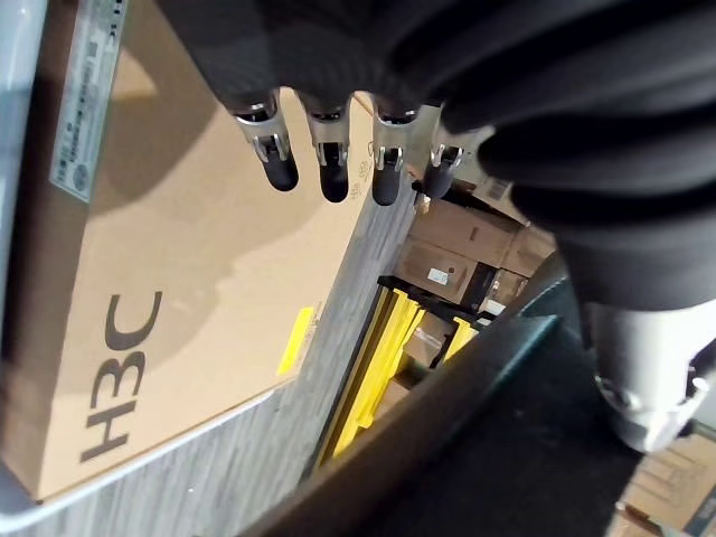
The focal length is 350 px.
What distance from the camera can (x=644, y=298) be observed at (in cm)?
6.4

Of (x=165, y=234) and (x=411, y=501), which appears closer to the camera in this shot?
(x=411, y=501)

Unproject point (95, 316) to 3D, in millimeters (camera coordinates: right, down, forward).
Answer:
(-170, 18, 220)

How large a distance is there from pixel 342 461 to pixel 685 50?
101 millimetres

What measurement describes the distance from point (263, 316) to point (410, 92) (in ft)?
1.074

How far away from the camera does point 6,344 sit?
0.753 feet

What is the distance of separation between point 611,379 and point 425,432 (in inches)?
1.92

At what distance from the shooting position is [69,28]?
0.600 ft

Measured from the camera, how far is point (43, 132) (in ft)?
0.652

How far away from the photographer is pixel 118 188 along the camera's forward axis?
0.654ft

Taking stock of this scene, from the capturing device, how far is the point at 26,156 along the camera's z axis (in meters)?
0.204

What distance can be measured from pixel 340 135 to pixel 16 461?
31.4 centimetres

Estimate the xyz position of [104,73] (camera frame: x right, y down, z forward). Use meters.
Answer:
(-0.136, -0.112, 0.181)

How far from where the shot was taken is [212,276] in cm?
28.2

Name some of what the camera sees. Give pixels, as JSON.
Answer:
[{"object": "brown carton", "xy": [191, 280]}]

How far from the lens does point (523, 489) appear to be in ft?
0.291

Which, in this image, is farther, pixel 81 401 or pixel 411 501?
pixel 81 401

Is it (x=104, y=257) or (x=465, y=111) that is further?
(x=104, y=257)
